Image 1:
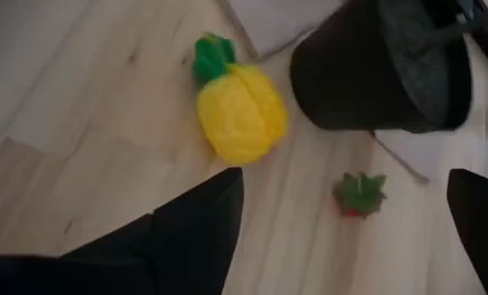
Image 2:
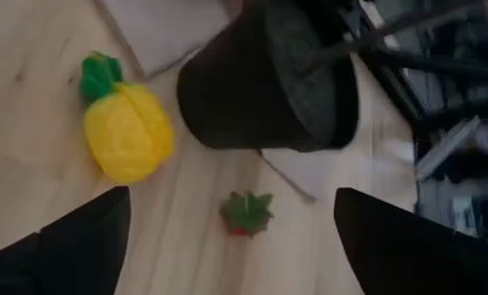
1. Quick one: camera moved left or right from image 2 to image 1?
Left.
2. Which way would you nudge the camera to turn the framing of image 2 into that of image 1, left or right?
Left.
